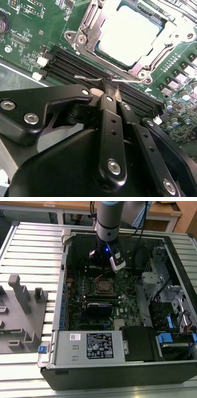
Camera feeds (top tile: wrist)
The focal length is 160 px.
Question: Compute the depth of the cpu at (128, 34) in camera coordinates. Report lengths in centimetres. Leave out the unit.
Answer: 14.0

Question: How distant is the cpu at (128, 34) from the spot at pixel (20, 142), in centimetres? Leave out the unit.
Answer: 11.8

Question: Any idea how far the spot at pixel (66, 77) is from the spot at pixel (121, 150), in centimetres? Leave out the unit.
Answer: 12.4

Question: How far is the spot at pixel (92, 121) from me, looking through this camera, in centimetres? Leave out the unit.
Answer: 11.1

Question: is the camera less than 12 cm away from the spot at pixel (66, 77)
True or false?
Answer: false

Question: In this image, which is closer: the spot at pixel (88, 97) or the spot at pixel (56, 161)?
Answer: spot at pixel (56, 161)

